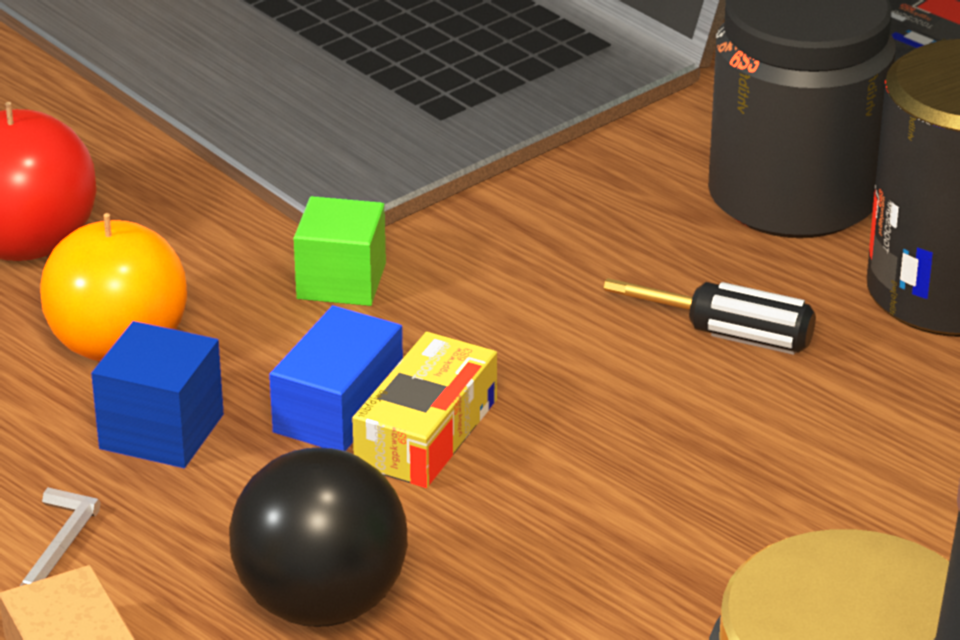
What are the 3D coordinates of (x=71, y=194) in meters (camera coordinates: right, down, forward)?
(-0.180, -0.055, 1.203)

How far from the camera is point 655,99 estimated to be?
134.1 cm

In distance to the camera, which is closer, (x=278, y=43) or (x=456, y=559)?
(x=456, y=559)

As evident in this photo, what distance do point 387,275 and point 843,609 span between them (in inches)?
17.66

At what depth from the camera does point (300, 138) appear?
129.4 centimetres

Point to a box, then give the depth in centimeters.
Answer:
(426, 408), 109.8 centimeters

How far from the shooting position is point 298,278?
1.199m

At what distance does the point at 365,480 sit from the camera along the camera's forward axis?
1.004m

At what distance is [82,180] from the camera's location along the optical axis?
47.59 inches

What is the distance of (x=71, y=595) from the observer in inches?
39.78

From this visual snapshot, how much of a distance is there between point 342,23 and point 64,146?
22.3cm

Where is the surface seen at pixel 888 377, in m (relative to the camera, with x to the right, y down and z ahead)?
(0.173, 0.024, 1.159)

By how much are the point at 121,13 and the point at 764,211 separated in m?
0.365

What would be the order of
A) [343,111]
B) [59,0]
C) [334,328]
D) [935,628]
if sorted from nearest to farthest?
[935,628] → [334,328] → [343,111] → [59,0]

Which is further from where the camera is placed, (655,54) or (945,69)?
(655,54)

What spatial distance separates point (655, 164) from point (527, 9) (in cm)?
14.2

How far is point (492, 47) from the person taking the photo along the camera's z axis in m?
1.365

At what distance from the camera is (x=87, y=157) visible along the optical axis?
1.217 m
